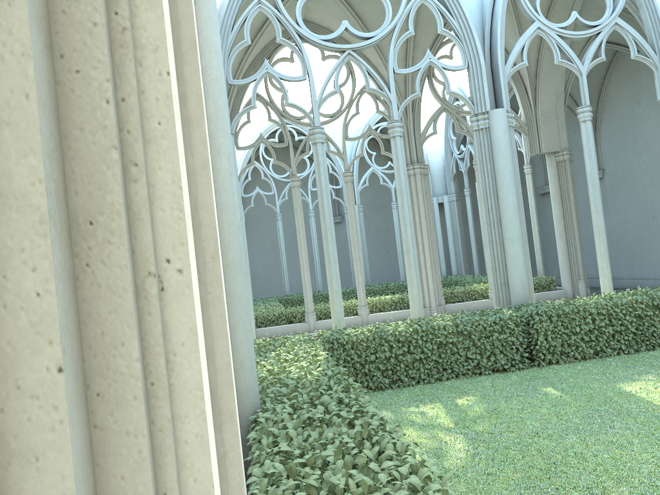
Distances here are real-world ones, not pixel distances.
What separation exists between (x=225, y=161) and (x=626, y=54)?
58.0 feet

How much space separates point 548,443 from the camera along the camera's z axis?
5.13m

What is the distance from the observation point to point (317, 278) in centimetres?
2209

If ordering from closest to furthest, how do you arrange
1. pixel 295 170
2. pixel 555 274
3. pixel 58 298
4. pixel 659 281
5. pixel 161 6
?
pixel 58 298 → pixel 161 6 → pixel 295 170 → pixel 659 281 → pixel 555 274

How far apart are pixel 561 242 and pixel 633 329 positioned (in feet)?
20.5

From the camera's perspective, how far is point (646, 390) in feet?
21.0

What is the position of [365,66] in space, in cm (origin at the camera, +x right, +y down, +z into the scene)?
(57, -290, 912)

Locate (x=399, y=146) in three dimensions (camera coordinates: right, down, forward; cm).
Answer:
(112, -162, 917)

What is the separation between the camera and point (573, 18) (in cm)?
965

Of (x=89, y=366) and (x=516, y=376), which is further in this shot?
(x=516, y=376)

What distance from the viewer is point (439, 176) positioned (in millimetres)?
23074

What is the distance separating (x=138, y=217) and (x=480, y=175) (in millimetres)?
9424

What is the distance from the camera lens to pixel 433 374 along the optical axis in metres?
8.18

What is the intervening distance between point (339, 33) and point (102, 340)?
9.36m

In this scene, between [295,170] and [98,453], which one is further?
[295,170]

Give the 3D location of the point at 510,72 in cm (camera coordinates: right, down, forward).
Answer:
(298, -290, 947)

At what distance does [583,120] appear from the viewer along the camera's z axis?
966 cm

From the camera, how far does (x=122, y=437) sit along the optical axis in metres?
0.40

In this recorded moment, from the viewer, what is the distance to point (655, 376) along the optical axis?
703cm

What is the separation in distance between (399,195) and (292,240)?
56.6ft

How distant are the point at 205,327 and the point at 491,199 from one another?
29.5 feet

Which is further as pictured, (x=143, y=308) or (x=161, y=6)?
(x=161, y=6)

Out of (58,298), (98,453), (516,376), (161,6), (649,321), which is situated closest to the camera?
(58,298)
